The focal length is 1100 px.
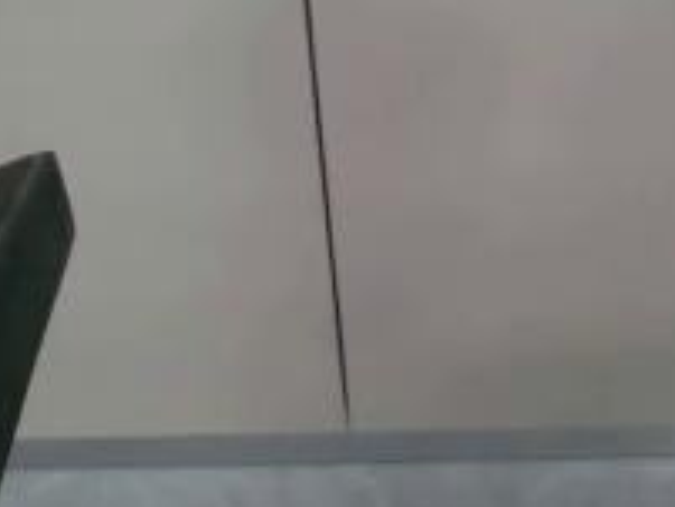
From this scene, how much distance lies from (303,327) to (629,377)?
0.21m

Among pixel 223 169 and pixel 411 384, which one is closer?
pixel 223 169

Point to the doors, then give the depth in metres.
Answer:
[307, 21], 0.517 metres

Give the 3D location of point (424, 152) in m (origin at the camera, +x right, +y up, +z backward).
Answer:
(0.045, 0.053, -0.571)

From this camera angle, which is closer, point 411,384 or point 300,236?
point 300,236

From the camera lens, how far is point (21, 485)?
0.83 metres

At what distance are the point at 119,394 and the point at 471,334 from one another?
22.6 cm

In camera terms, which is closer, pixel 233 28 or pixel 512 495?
pixel 233 28

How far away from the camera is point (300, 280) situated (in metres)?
0.64

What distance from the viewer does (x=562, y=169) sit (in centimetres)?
58.0

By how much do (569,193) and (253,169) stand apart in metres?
0.17

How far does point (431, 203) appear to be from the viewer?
1.954 feet

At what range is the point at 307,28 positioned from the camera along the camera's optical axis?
52.0cm

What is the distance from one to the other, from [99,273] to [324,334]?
13.7 cm

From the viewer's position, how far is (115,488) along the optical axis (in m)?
0.82

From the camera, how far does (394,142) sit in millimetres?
568

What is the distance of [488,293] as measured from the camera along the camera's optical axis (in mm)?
647

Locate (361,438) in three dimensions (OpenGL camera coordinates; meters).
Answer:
(0.017, -0.133, -0.803)
